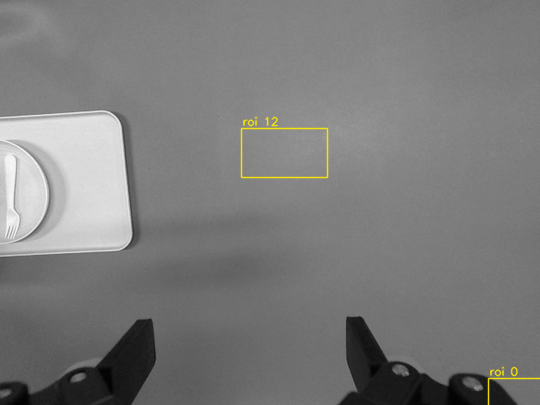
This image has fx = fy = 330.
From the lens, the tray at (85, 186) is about 62 centimetres away.
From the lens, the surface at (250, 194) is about 61 centimetres away.
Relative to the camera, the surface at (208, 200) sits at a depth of 62 centimetres.
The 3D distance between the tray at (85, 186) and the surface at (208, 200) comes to 24 centimetres.
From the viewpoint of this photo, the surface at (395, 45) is 58 centimetres away.
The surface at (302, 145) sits 60 centimetres from the camera.
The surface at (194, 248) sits 63 centimetres from the camera.
